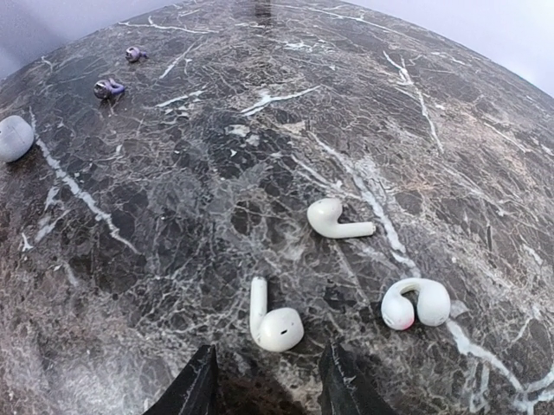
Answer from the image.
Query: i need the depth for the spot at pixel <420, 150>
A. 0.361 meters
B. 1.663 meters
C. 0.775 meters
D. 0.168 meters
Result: D
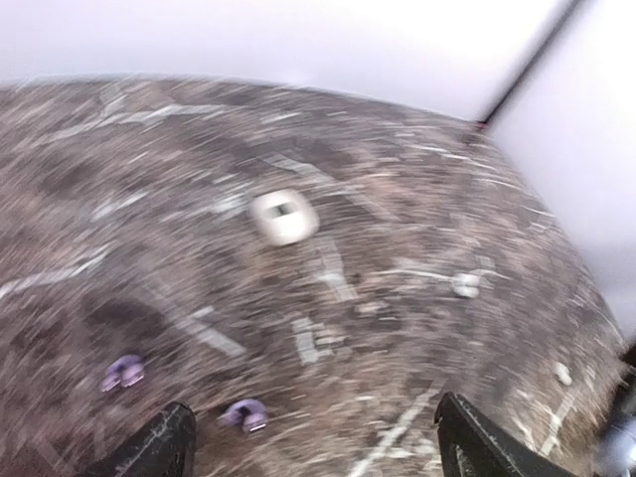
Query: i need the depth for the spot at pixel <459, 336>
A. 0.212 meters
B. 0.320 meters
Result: B
